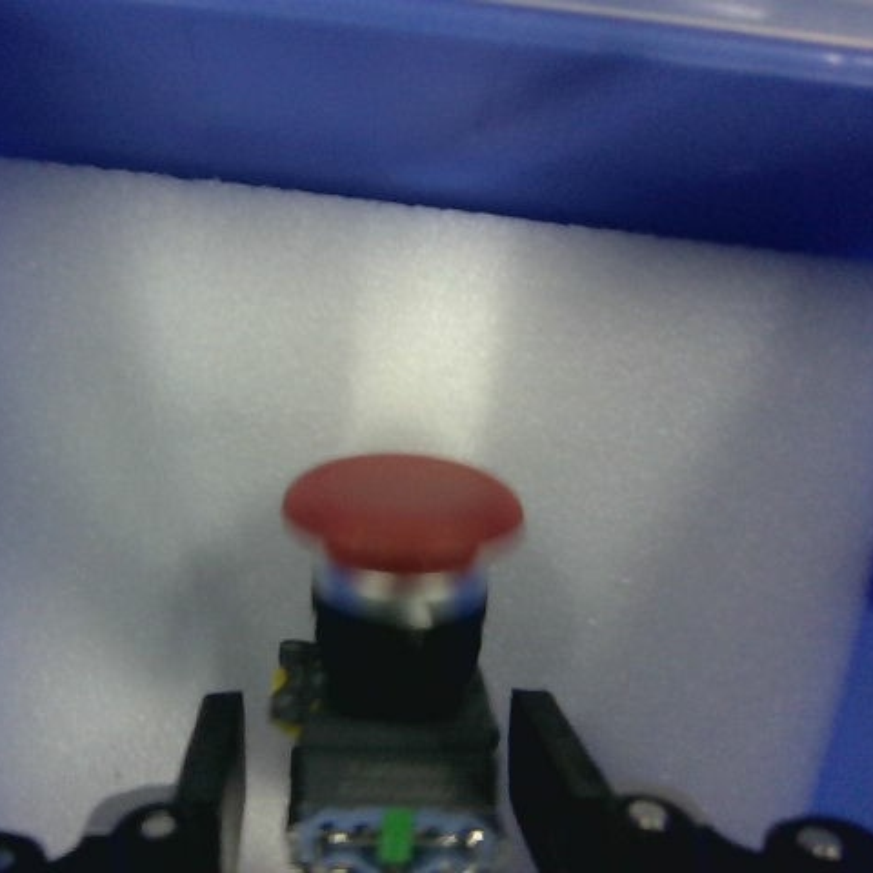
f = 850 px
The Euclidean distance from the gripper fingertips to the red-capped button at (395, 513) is 4.6cm.
